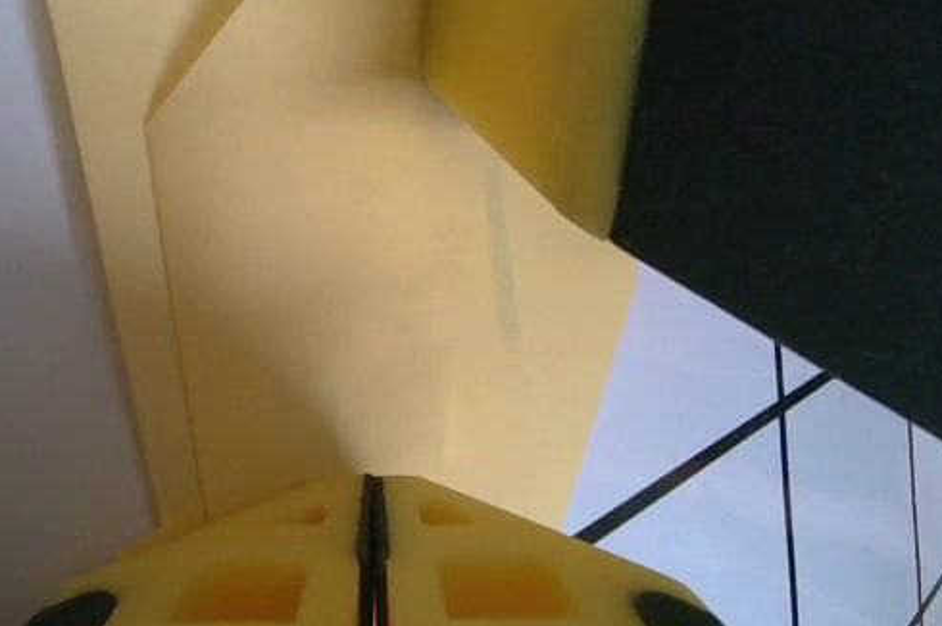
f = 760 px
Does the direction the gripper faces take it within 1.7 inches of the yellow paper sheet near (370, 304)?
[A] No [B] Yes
B
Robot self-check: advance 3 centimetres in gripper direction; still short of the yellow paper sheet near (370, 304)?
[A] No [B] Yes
A
